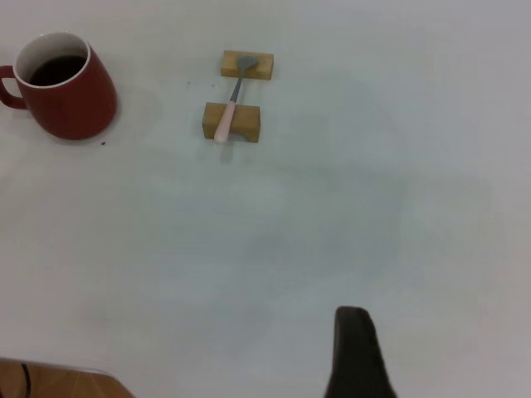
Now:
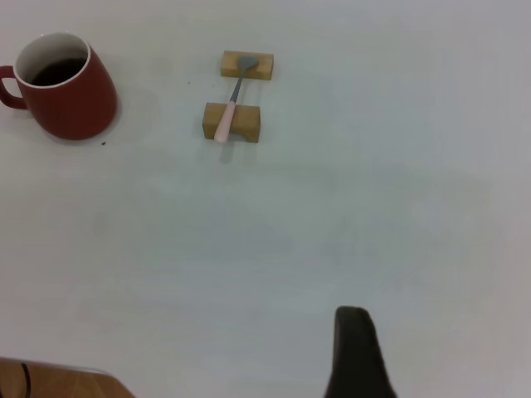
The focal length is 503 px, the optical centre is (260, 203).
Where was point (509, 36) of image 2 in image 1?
[510, 36]
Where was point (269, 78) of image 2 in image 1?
[269, 78]
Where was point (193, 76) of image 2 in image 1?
[193, 76]
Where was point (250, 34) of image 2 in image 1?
[250, 34]
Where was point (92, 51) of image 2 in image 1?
[92, 51]
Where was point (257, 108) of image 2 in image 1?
[257, 108]
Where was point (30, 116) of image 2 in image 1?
[29, 116]
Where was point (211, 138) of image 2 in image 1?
[211, 138]
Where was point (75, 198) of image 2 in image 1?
[75, 198]
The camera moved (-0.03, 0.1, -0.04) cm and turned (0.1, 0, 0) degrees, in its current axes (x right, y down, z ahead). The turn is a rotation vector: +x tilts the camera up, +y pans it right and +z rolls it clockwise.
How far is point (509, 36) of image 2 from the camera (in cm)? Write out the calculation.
Match in image 1: (510, 36)
Lens distortion: small
Corrected for the turn = (510, 36) rotated by (-0.1, 0, 0) degrees = (510, 37)
Shift in x = 510 − 509 = 1 px, too small to triangulate
Depth by eye ≈ 64.5 cm
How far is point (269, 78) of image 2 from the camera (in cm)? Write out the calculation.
Match in image 1: (269, 78)
Lens distortion: small
Corrected for the turn = (269, 78) rotated by (-0.1, 0, 0) degrees = (269, 79)
Shift in y = 79 − 78 = 1 px, too small to triangulate
Depth by eye ≈ 61.0 cm
